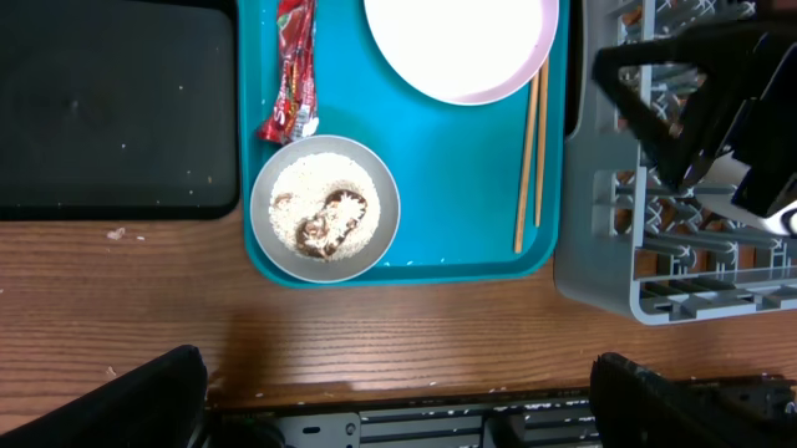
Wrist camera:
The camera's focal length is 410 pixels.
The side-to-side move that centers the gripper on the shallow black tray located at (118, 106) is 22.9cm to the left.
The bowl located at (325, 208) is located 26.4cm from the end effector's fingertips.
To point straight at the shallow black tray located at (118, 106), the robot's hand shifts in its camera picture up.
The approach-axis offset between the TCP and the shallow black tray located at (118, 106) is 26.5cm.
